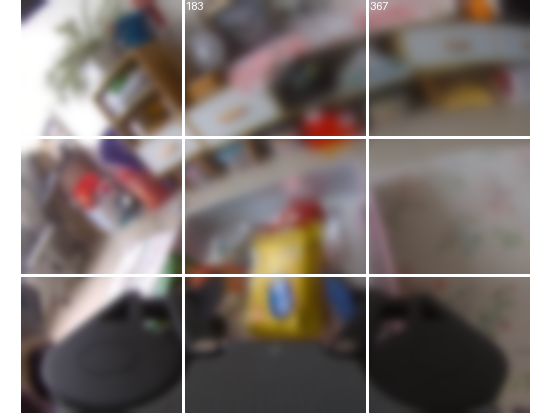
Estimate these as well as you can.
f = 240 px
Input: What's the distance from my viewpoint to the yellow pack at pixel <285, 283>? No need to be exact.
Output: 18 centimeters.
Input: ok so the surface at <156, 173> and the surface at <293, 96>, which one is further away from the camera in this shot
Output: The surface at <156, 173>.
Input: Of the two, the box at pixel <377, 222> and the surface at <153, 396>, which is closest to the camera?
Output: The surface at <153, 396>.
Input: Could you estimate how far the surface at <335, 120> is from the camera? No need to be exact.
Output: 85 centimeters.
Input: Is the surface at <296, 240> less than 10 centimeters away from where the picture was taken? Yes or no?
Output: No.
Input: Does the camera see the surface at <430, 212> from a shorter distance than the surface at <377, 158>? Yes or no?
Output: Yes.
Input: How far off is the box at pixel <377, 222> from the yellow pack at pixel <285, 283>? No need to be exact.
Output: 9 centimeters.
